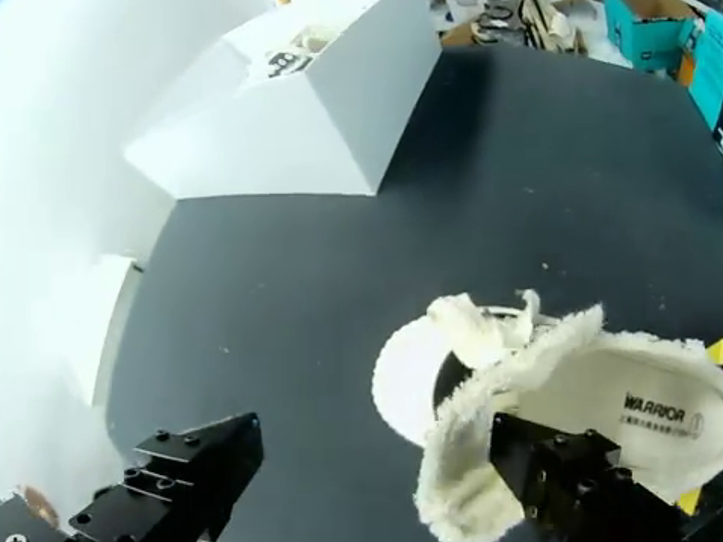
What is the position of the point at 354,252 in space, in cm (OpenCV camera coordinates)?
(-0.6, -1.6, 27.7)

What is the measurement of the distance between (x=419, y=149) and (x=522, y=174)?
105 mm

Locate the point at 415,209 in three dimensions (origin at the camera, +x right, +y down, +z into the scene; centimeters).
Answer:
(4.6, -5.4, 27.3)

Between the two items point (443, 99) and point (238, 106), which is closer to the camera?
point (238, 106)

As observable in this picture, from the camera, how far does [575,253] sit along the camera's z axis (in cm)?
20.4

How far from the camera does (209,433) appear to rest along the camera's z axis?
76 mm

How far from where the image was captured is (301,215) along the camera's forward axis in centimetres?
32.1

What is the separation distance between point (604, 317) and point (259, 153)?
1.057 ft

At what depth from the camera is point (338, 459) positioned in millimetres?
207

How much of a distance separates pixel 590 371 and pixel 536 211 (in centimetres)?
13.6

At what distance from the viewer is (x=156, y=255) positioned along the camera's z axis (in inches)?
16.60

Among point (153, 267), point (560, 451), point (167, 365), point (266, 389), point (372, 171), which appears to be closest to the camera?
point (560, 451)

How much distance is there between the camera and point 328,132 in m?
0.230

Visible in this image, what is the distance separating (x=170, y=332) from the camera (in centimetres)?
33.7

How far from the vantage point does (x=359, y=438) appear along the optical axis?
20.8 cm

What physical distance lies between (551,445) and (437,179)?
0.820ft

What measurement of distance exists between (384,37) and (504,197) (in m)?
0.188

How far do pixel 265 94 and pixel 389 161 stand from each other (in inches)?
5.60

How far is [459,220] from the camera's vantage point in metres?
0.253

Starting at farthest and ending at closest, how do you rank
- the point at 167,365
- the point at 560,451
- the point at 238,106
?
1. the point at 167,365
2. the point at 238,106
3. the point at 560,451

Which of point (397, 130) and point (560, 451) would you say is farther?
point (397, 130)

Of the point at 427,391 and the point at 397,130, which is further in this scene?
the point at 397,130

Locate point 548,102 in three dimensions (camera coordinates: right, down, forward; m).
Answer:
(0.200, -0.195, 0.275)
